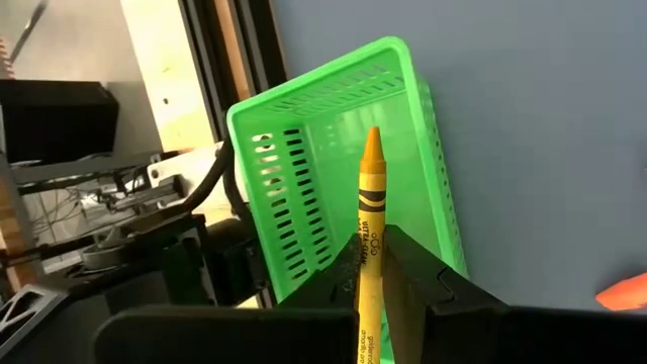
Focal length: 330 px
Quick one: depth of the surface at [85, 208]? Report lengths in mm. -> 2463
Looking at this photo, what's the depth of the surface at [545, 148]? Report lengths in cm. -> 15.4
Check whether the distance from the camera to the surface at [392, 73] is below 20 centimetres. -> Yes
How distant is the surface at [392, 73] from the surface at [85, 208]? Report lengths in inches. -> 117.2
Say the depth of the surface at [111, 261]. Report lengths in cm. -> 14.2
